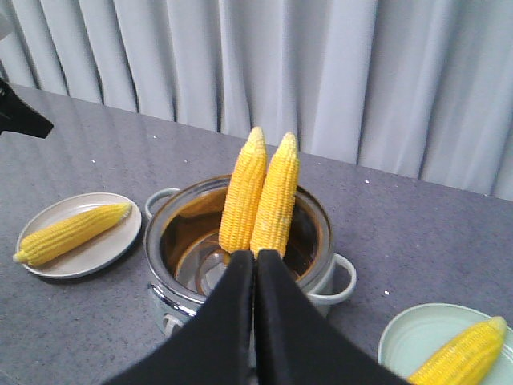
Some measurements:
As the frame is displayed, does the mint-green plate at x=418, y=332 sit down or up from the white plate at x=106, y=248?
down

Which direction in the image, down or up, should the corn cob be moved toward the mint-green plate at x=418, y=332?
down

If the mint-green plate at x=418, y=332 were picked up and set down at the corn cob, which way would it have moved across the image: left or right?
left

To get to the white plate at x=106, y=248 in this view, which way must the mint-green plate at x=418, y=332 slide, left or right?
left

Is the corn cob over 30 mm wide? Return a boolean.
true

